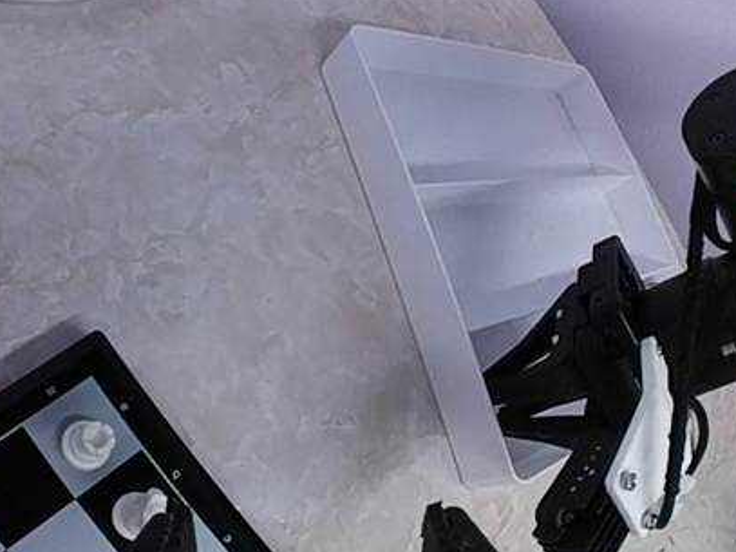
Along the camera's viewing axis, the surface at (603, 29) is 24.9 inches out.
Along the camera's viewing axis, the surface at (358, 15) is 16.3 inches out.
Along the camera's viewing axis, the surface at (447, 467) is 12.5 inches out.
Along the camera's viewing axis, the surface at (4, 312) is 8.7 inches out.
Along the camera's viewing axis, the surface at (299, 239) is 12.5 inches out.
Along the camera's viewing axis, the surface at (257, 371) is 10.9 inches out.
